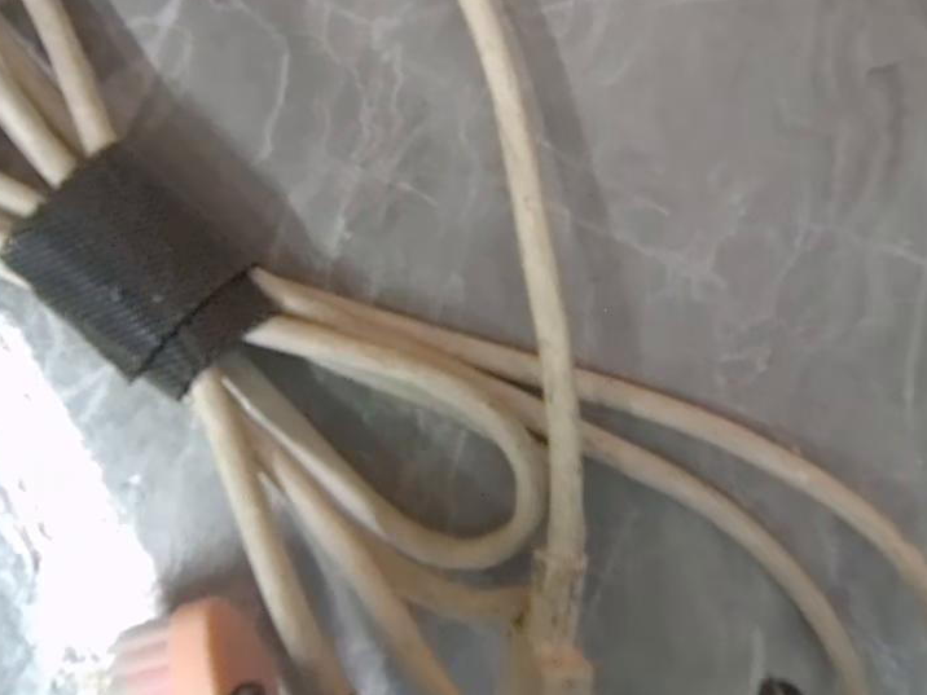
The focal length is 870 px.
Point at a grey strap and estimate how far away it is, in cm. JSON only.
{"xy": [135, 264], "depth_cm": 10.1}
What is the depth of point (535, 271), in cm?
11.6
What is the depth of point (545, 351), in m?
0.115
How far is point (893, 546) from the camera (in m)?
0.123
